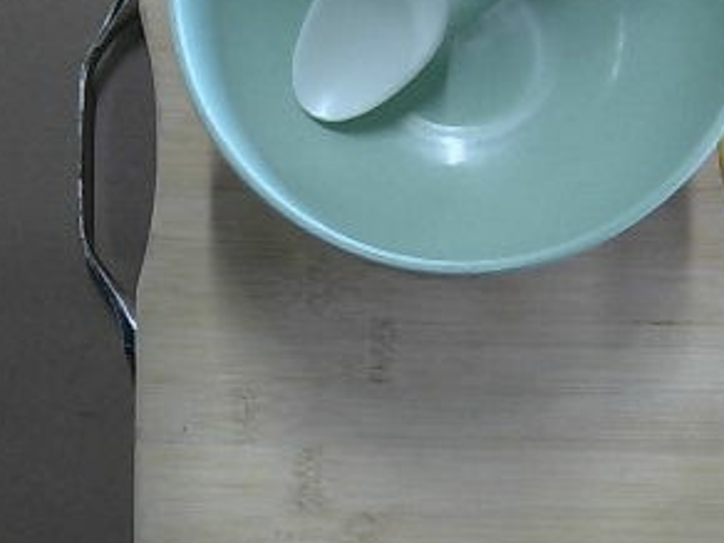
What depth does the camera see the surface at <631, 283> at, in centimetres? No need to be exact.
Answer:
Somewhere near 34 centimetres.
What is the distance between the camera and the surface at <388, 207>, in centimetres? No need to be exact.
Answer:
30 centimetres, roughly.
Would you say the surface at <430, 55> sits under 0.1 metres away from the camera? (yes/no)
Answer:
No.
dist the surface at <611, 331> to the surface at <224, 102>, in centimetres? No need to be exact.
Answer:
13 centimetres or so.
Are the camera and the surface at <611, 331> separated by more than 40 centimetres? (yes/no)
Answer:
No.
